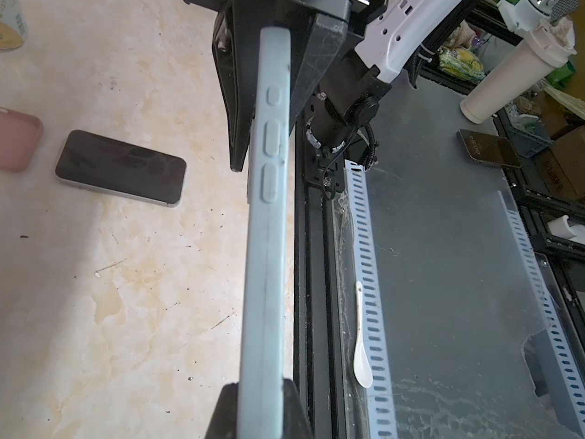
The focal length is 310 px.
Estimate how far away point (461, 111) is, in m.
0.749
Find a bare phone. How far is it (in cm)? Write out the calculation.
Pixel: (119, 167)
Edge pixels: (114, 194), (128, 143)
Span in pixels = √((128 − 114)² + (194 − 143)²) = 53 px
Physical span ≈ 7.1 cm
Depth = focal length × physical span ÷ span in pixels = 310 × 7.1 ÷ 53 = 41.5 cm
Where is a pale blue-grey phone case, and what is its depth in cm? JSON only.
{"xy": [267, 249], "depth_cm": 8.1}
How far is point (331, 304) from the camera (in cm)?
41.4
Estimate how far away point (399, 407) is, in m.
0.381
